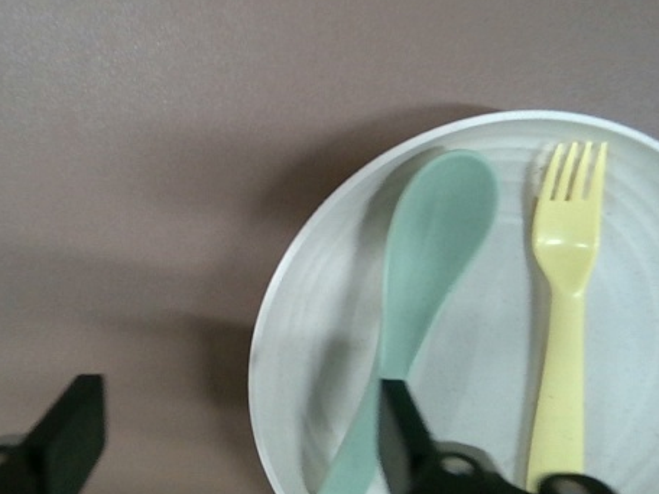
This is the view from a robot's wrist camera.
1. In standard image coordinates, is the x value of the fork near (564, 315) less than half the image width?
no
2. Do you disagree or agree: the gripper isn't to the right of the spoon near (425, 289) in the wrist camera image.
agree
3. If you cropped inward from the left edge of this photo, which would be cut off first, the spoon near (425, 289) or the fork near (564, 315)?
the spoon
